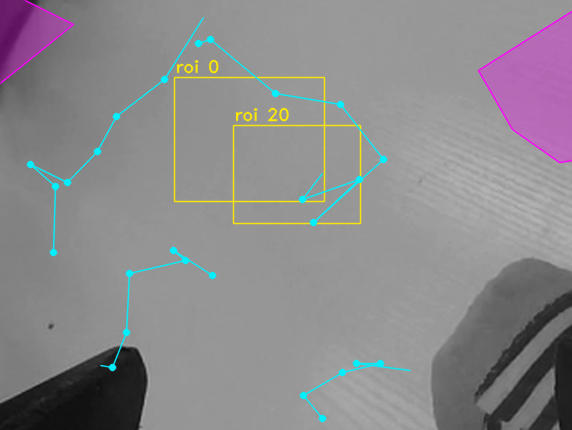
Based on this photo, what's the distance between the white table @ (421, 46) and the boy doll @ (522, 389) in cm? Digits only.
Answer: 20.2
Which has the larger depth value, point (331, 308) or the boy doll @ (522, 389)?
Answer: point (331, 308)
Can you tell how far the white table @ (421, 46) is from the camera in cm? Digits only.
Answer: 36.0
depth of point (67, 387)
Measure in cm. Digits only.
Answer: 11.8
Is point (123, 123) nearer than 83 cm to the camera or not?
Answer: Yes
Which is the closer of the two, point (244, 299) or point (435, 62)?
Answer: point (435, 62)
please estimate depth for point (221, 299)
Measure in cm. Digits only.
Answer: 41.9
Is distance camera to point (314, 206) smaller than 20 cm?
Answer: No
